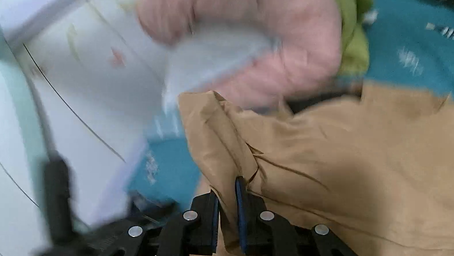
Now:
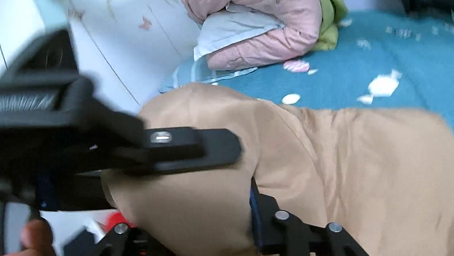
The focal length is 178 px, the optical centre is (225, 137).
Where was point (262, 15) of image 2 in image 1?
[243, 27]
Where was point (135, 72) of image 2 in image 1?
[113, 121]
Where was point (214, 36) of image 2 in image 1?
[183, 72]
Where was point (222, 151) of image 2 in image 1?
moved
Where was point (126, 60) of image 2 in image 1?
[99, 111]
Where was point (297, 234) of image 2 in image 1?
on the gripper
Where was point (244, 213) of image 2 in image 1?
moved
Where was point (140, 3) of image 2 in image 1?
[106, 33]
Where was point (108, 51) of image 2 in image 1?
[78, 106]
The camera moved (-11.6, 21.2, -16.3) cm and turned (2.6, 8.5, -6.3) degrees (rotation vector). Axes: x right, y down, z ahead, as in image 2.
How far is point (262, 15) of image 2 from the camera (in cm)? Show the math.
Match in image 1: (243, 27)
Lens distortion: too large to triangulate
Depth by eye ≈ 50.6 cm
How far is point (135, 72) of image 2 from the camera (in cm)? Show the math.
Match in image 1: (113, 121)
Lens distortion: too large to triangulate
Depth by eye ≈ 71.3 cm
